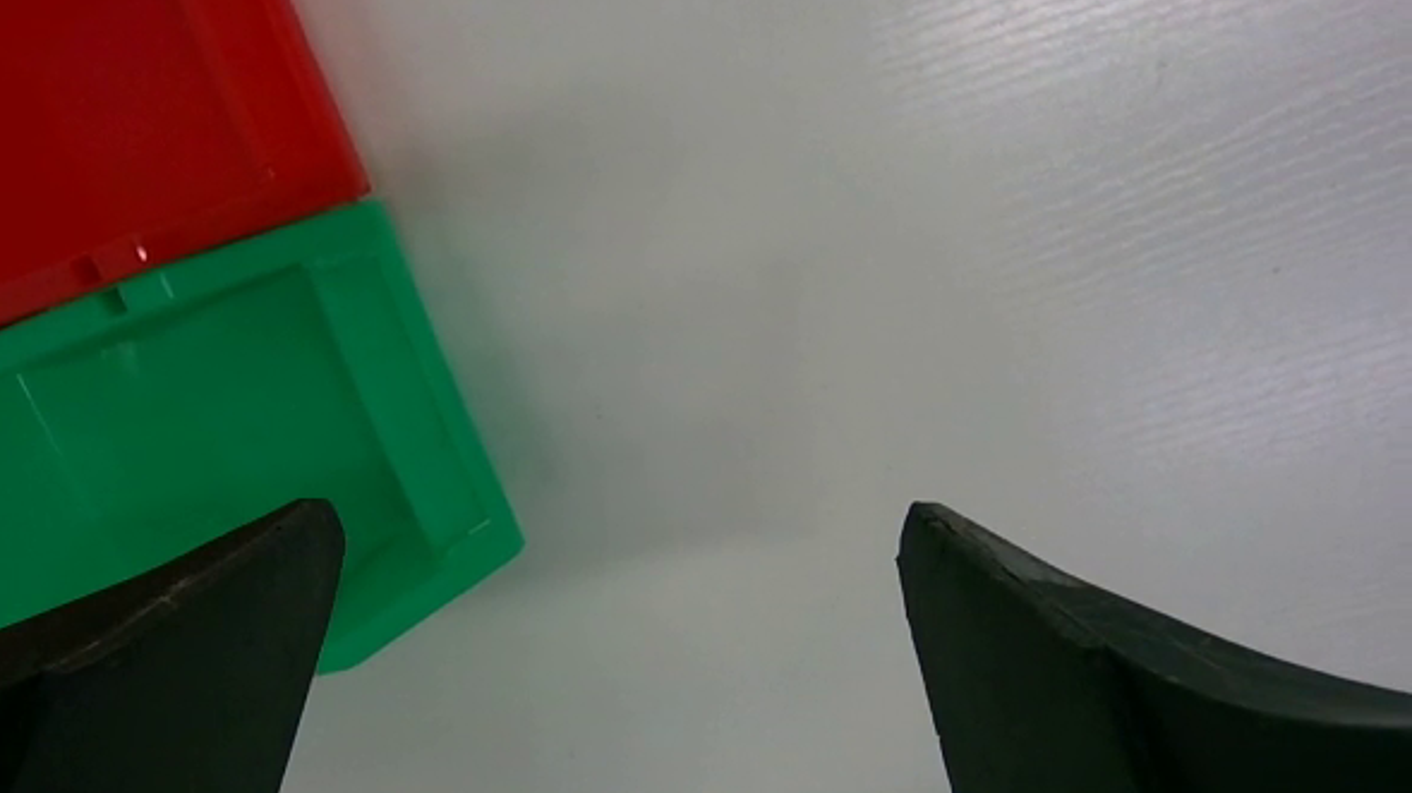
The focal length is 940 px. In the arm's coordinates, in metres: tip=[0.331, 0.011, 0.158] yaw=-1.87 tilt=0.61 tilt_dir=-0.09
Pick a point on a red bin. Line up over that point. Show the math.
Red bin: pixel (46, 92)
Spot straight below the gripper: (706, 323)
Gap right in the image ≈ -0.216 m
Gap up in the image ≈ 0.074 m
Image right, in the arm's axes = (cos(yaw), sin(yaw)) = (cos(-1.87), sin(-1.87)) = (-0.295, -0.956)
Image up, in the arm's axes = (-sin(yaw), cos(yaw)) = (0.956, -0.295)
Move = gap right · image right + gap up · image up = -0.216 · (-0.295, -0.956) + 0.074 · (0.956, -0.295) = (0.134, 0.185) m
Target = tip + move = (0.331, 0.011) + (0.134, 0.185) = (0.465, 0.196) m
Length of the move = √(0.134² + 0.185²) = 0.228 m
Already lined up (within 0.02 m)? 0.228 ≥ 0.02, so no
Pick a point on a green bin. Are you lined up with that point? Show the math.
Green bin: pixel (166, 453)
Spot straight below the gripper: (706, 323)
Gap right in the image ≈ -0.200 m
Gap up in the image ≈ -0.053 m
Image right, in the arm's axes = (cos(yaw), sin(yaw)) = (cos(-1.87), sin(-1.87)) = (-0.295, -0.956)
Image up, in the arm's axes = (-sin(yaw), cos(yaw)) = (0.956, -0.295)
Move = gap right · image right + gap up · image up = -0.200 · (-0.295, -0.956) + (-0.053) · (0.956, -0.295) = (0.008, 0.207) m
Target = tip + move = (0.331, 0.011) + (0.008, 0.207) = (0.339, 0.218) m
Length of the move = √(0.008² + 0.207²) = 0.207 m
Lined up (within 0.02 m)? 0.207 ≥ 0.02, so no
